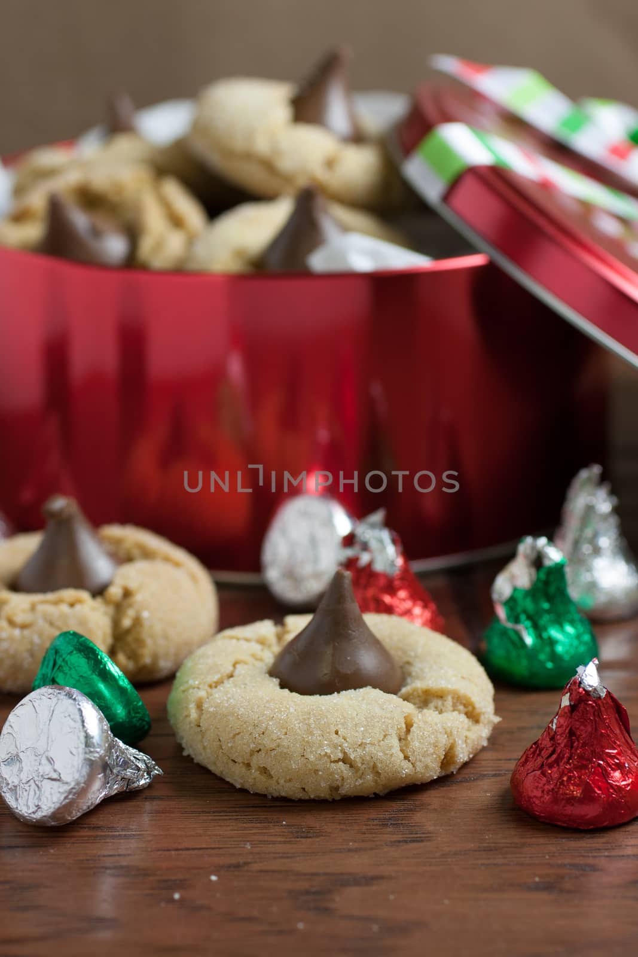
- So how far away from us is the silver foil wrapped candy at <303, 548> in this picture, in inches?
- 14.2 inches
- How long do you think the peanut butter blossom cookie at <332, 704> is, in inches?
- 2.2 inches
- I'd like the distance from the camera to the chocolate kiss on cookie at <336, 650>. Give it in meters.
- 0.310 meters
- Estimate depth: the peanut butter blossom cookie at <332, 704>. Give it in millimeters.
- 304 millimeters
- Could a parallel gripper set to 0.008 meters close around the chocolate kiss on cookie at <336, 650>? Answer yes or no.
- no
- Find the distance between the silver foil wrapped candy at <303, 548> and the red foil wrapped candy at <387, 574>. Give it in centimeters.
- 2.2 centimeters
